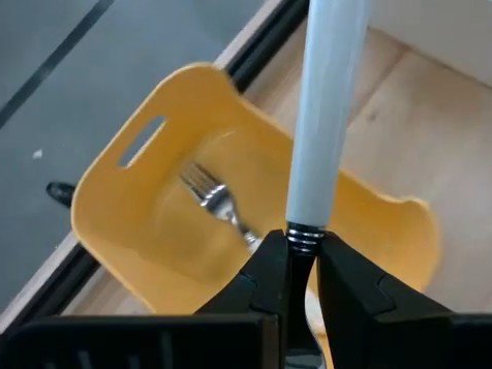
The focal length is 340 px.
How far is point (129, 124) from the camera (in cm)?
22.7
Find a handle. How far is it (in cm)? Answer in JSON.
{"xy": [337, 16], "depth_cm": 8.8}
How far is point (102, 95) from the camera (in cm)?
121.3
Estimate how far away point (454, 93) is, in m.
0.269
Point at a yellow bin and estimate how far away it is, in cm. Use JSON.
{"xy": [174, 252], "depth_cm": 27.0}
